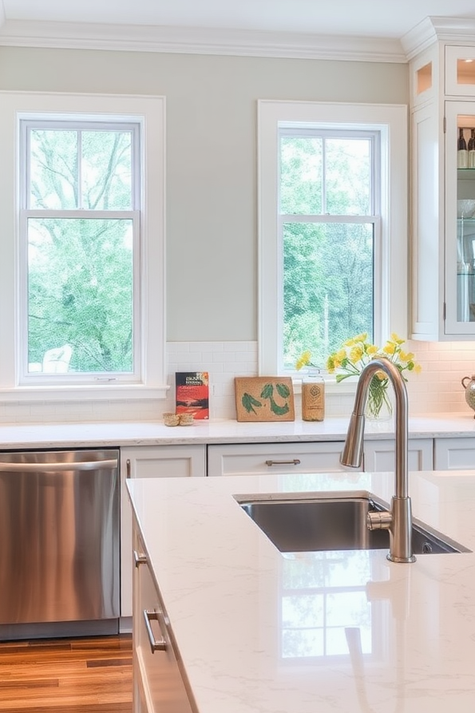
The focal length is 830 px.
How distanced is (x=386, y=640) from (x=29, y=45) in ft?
11.8

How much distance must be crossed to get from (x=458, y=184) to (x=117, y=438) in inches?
83.2

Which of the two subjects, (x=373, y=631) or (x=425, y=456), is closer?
(x=373, y=631)

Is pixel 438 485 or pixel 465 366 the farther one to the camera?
pixel 465 366

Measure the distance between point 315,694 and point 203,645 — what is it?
0.22 metres

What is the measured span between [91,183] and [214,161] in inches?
25.1

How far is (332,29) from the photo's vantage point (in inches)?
164

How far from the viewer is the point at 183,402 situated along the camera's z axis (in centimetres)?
414

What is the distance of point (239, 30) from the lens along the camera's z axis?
4146mm

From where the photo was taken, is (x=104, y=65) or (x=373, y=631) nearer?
(x=373, y=631)

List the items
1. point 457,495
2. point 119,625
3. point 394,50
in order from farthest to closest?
point 394,50, point 119,625, point 457,495

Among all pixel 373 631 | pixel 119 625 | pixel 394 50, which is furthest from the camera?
pixel 394 50

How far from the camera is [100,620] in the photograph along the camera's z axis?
12.1 ft

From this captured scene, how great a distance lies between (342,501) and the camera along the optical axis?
2203 mm

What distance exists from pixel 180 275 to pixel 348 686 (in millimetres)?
3277

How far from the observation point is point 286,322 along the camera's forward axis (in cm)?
441

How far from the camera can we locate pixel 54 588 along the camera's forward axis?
3.53 m

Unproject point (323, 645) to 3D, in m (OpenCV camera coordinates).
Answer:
(0.12, 0.41, 1.19)

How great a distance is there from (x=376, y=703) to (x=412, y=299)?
11.8ft

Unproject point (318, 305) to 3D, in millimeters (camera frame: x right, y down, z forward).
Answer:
(432, -274, 4460)

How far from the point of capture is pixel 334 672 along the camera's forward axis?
1.10m

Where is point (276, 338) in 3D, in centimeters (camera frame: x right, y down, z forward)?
(20, -9, 431)

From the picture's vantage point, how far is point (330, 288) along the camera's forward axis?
4.48 meters
